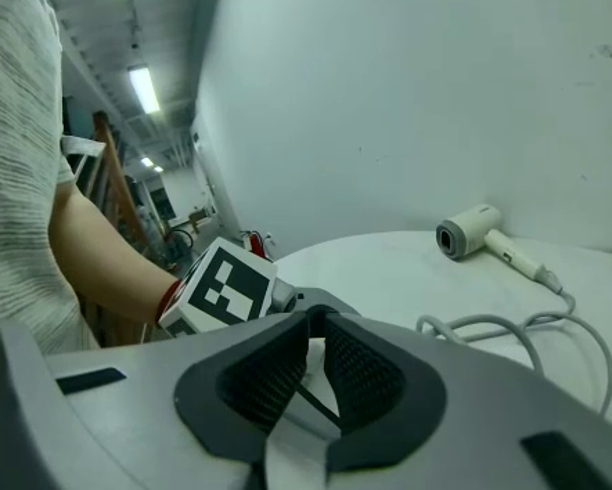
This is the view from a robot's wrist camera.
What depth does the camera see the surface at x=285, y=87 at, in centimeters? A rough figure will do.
Around 65 centimeters.
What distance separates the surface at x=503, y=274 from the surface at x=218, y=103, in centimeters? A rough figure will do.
Around 199 centimeters.
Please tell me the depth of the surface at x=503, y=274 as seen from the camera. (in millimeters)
Around 257 millimeters.
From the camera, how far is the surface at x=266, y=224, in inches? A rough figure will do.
Around 64 inches.
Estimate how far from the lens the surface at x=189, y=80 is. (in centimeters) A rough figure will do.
Around 199 centimeters.
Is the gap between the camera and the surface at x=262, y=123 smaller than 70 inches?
Yes.
